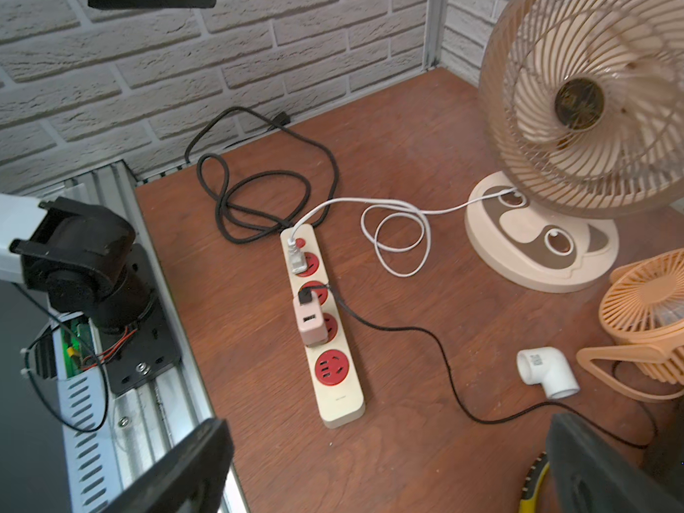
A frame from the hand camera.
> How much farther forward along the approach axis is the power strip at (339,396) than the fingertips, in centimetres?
Roughly 17.7 cm ahead of the tips.
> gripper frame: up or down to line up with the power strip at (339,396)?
Go down.
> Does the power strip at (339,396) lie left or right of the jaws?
Hmm, left.
